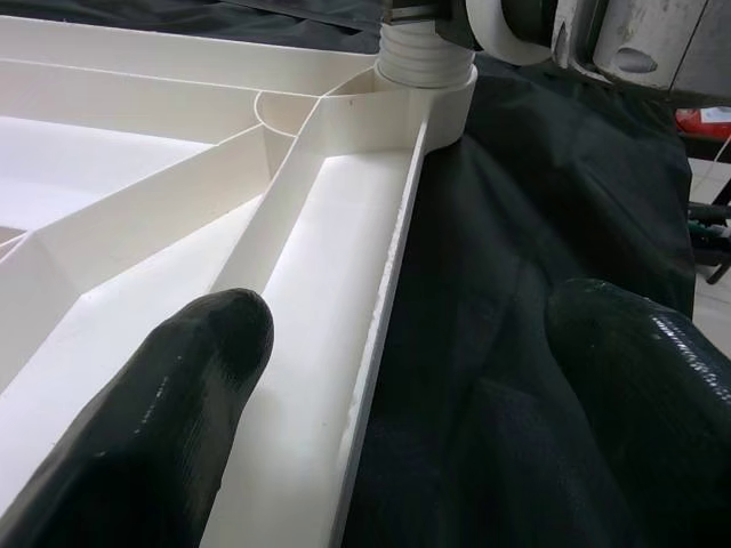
(1) Say the depth of the spot at pixel (336,330). I need it in cm. Number only.
Solution: 16.6
(2) Tell me which of the spot at pixel (493,357) and the spot at pixel (500,529) sits nearer to the lens.
Solution: spot at pixel (500,529)
(3) Along the viewing direction, how far away is the spot at pixel (491,234) in cm? Number only.
Solution: 22.6
